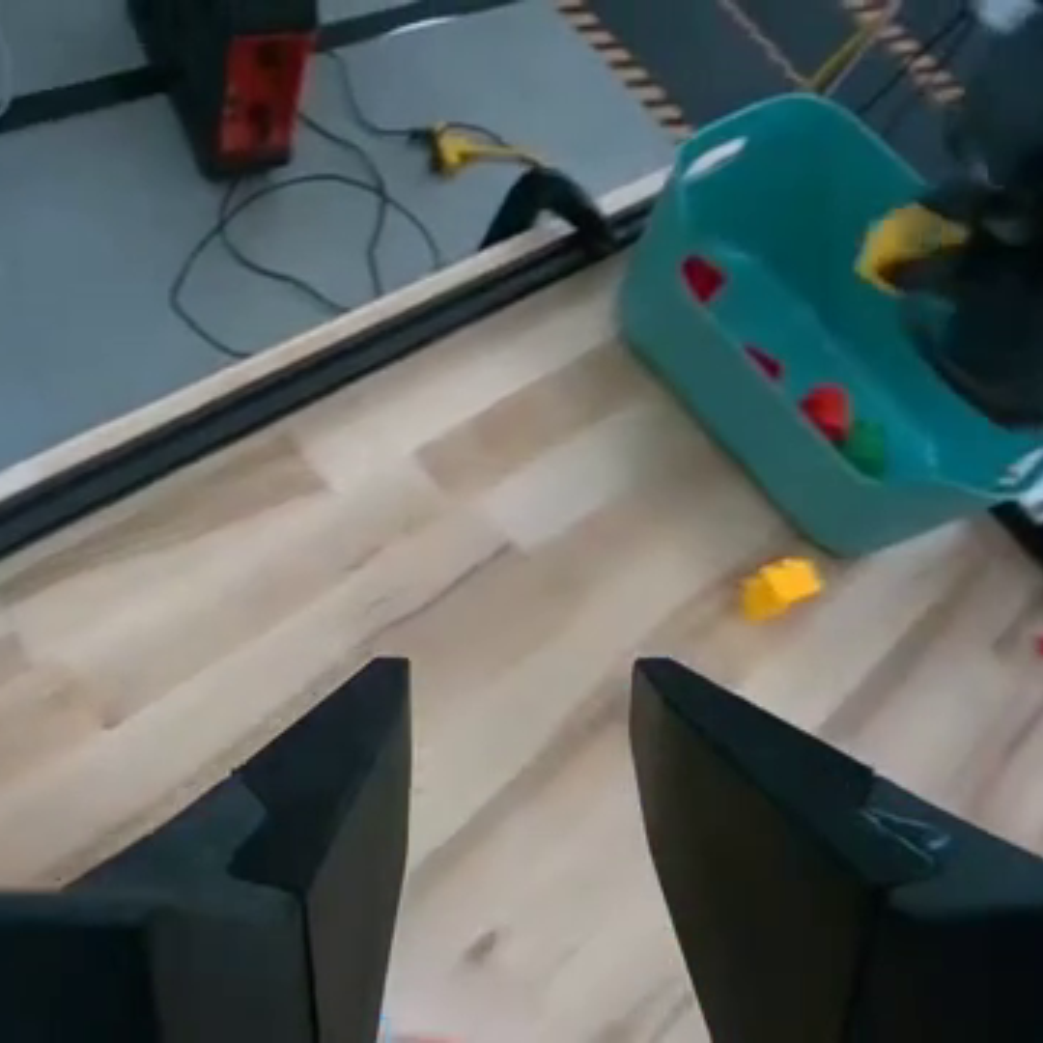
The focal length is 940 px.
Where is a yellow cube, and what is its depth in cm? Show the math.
Pixel: (783, 583)
Endpoints: (740, 606), (815, 569)
Apparent size = sqrt((815 - 740)**2 + (606 - 569)**2) = 84 px
Physical size ~ 4.7 cm
Depth = focal length * physical size / apparent size = 940 * 4.7 / 84 = 52.6 cm
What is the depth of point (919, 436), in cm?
65.6
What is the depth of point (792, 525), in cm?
59.6
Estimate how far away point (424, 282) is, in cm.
59.2
